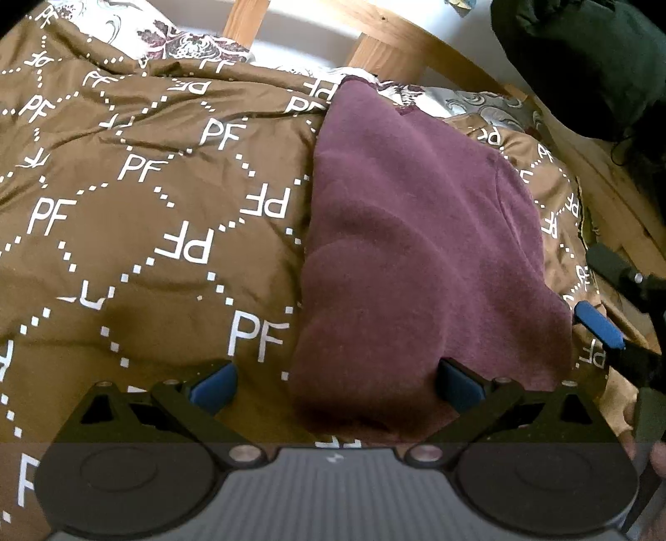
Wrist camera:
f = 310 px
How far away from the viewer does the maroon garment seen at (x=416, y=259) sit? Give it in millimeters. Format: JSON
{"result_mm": 157}
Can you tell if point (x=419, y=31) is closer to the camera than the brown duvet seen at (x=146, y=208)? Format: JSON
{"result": false}
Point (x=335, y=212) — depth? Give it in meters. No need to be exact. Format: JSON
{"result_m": 0.17}
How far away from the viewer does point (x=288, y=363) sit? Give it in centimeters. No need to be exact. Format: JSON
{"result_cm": 17}
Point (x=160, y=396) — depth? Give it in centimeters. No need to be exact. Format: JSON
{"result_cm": 8}
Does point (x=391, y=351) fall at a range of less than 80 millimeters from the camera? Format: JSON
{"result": false}
